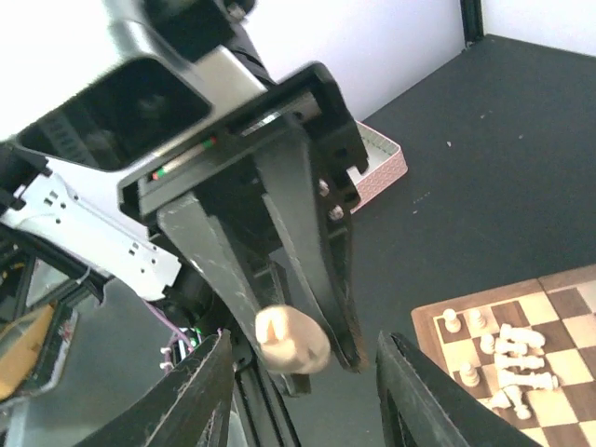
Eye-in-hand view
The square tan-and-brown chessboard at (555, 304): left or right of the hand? Should be right.
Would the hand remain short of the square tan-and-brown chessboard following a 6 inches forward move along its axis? Yep
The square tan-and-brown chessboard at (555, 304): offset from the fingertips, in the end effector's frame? It's 10.6 inches right, 6.7 inches down and 9.4 inches forward.
